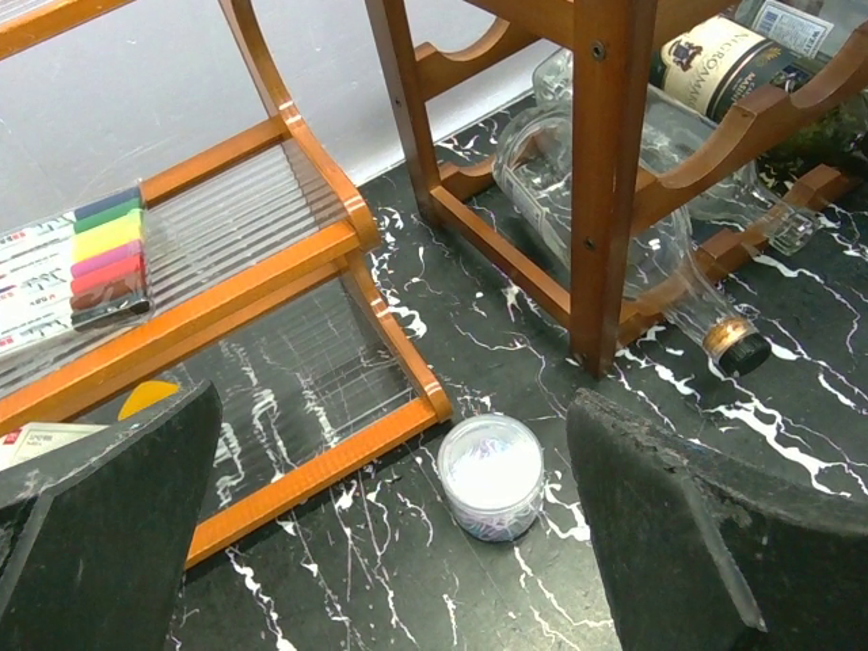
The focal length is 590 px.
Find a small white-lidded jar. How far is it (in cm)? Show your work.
Position in the image: (491, 475)
Endpoints: (490, 414), (490, 541)
Size in pixels = 541 - 414 = 127 px
Physical size: about 7.5 cm
Distance = focal length * physical size / size in pixels = 590 * 7.5 / 127 = 34.8 cm
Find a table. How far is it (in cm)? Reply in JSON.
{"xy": [865, 408], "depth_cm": 35.2}
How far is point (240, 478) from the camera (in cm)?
41.8
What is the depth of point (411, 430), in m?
0.387
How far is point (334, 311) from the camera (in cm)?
49.4
